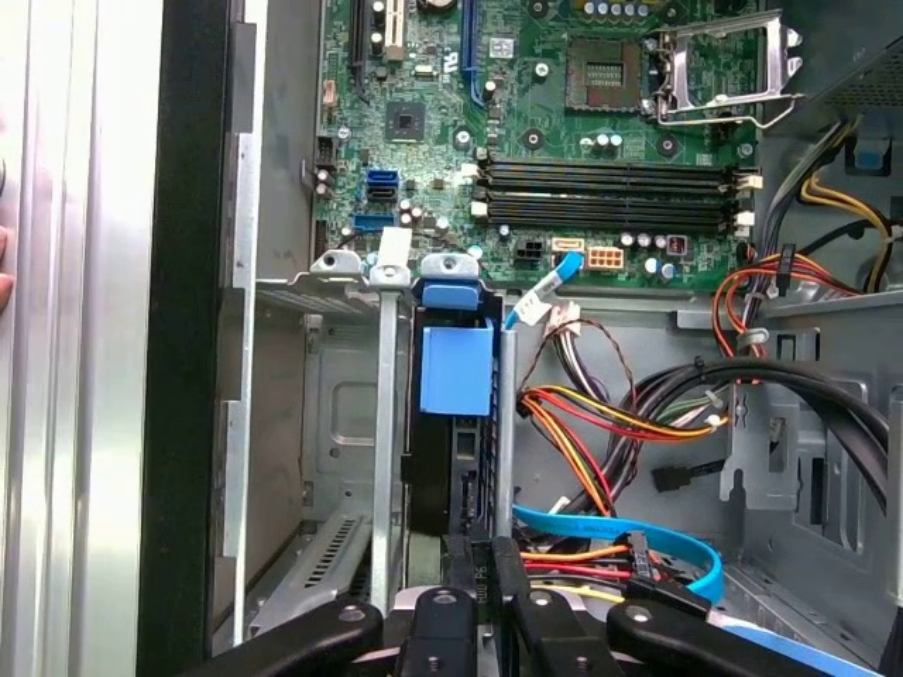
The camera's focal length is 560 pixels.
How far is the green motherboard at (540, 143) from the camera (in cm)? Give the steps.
Actual span ≈ 24.4 cm
Endpoints: (318, 141), (756, 145)
Apparent span = sqrt((756 - 318)^2 + (145 - 141)^2) = 438 px
Depth = focal length * actual span / apparent span = 560 * 24.4 / 438 = 31.2 cm
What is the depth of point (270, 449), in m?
0.26
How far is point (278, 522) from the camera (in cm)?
26.2
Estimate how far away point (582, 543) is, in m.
0.21
